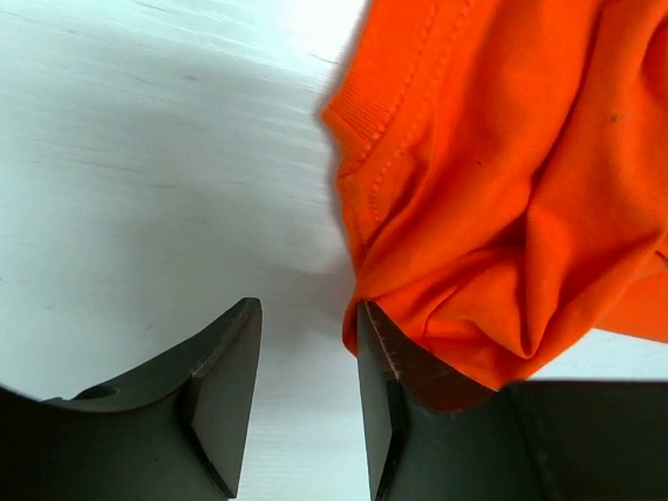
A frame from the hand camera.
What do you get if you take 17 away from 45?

It's 28.

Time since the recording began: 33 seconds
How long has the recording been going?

It has been going for 33 seconds.

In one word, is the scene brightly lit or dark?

Bright

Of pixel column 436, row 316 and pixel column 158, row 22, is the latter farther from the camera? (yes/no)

No.

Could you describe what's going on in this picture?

A crumpled piece of bright orange fabric with stitched edging lies on a pale, whitish surface. Two dark gripper fingers reach in from the bottom of the view, with the right one up against the cloth.

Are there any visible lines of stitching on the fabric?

Yes, near its edge.

